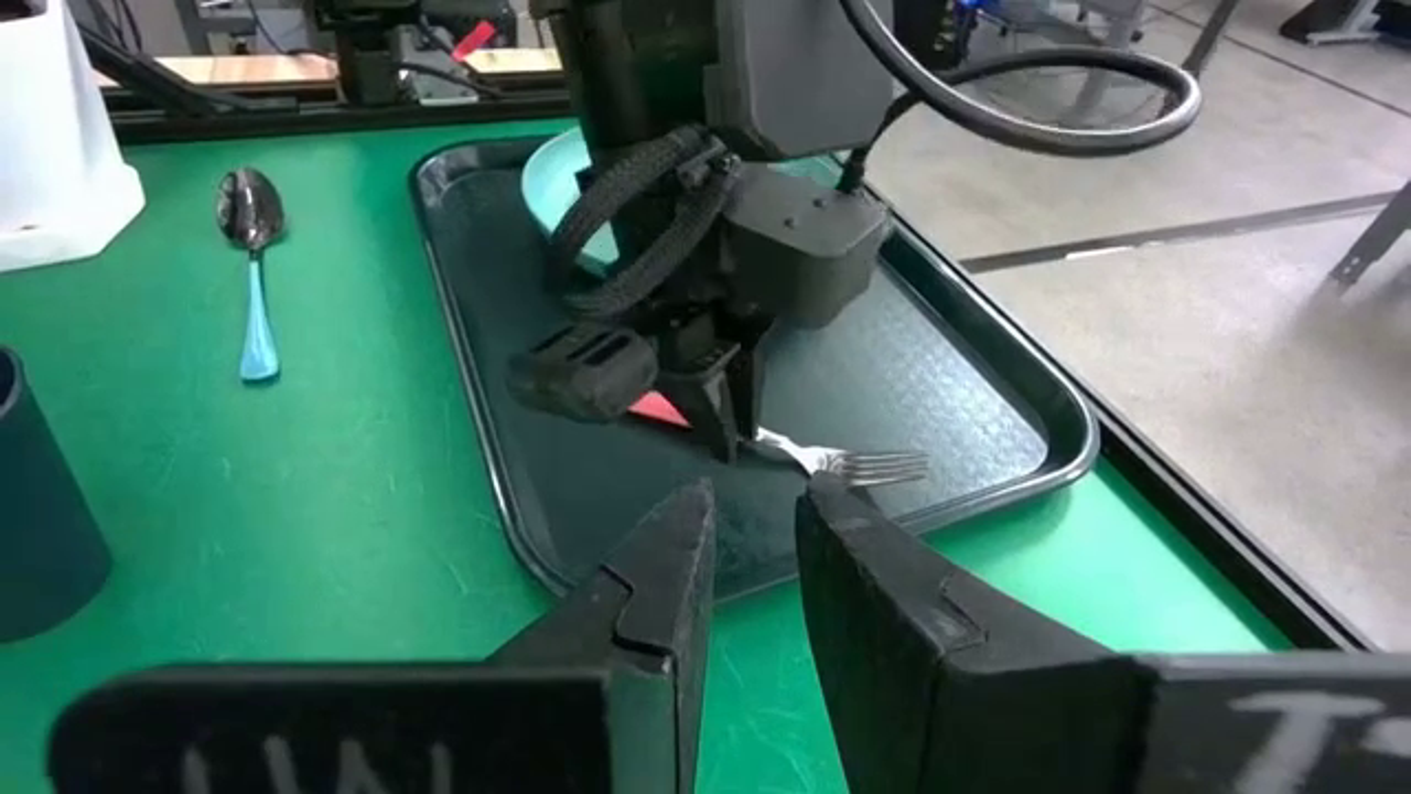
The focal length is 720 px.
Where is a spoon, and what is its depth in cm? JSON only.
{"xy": [248, 199], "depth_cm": 49.0}
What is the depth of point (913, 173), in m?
2.682
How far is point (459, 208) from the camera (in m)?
0.544
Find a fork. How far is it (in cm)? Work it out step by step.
Location: (865, 470)
Edges: (783, 454), (927, 475)
Size in the image = sqrt((927 - 783)^2 + (475 - 454)^2) = 146 px
Actual size: about 8.3 cm
Distance from the camera = focal length * actual size / size in the image = 720 * 8.3 / 146 = 40.9 cm
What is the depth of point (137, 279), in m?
0.449
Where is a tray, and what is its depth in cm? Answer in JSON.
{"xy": [918, 376], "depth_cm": 46.6}
